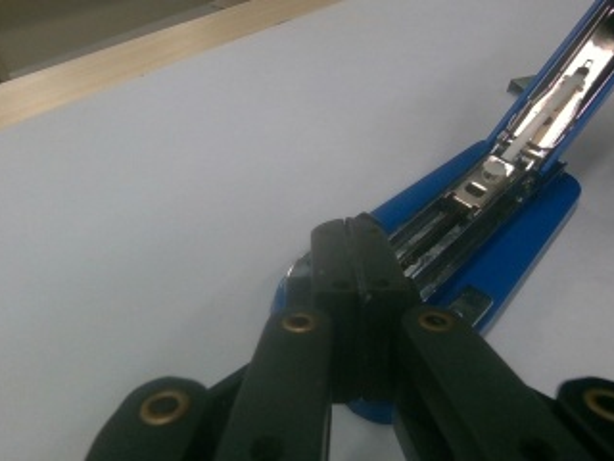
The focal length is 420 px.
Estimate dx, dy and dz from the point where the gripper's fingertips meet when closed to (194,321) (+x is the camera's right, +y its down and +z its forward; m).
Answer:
(-0.046, 0.023, 0.025)

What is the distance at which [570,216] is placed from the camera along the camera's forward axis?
0.172 metres

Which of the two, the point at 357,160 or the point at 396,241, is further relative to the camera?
the point at 357,160

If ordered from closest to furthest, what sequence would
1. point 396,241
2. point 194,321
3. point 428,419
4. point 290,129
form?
point 428,419
point 396,241
point 194,321
point 290,129

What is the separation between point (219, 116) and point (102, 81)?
124 millimetres

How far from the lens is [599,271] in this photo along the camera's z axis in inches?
6.06

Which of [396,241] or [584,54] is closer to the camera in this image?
[396,241]

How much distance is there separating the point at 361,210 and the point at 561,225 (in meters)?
0.078

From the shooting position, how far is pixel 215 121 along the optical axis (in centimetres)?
21.8

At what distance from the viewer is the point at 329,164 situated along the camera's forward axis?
0.196 metres

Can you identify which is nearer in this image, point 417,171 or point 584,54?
point 584,54

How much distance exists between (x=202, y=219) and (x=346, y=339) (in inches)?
4.17

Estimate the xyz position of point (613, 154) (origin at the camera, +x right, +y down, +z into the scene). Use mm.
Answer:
(148, -37, 202)

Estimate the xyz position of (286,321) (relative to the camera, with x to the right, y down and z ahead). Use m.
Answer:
(-0.004, 0.016, 0.074)

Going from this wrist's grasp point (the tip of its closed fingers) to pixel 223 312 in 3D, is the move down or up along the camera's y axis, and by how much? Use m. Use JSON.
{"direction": "down", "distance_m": 0.020}

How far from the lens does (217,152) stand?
20.1 centimetres

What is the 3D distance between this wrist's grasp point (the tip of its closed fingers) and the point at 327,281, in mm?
30

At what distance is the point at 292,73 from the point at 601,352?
207mm

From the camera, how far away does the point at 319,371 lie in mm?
62

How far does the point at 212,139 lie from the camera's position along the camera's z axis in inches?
8.18

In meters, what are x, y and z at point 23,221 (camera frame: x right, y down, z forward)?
(-0.116, -0.004, 0.169)

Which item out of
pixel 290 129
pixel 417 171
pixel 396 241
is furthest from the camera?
pixel 290 129

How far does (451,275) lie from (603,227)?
86 mm

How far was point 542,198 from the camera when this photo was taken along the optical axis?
0.163 metres

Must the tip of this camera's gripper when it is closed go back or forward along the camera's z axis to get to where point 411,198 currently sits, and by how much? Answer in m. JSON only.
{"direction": "forward", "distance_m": 0.050}

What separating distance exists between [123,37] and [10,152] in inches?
52.12

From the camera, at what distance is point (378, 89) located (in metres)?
0.242
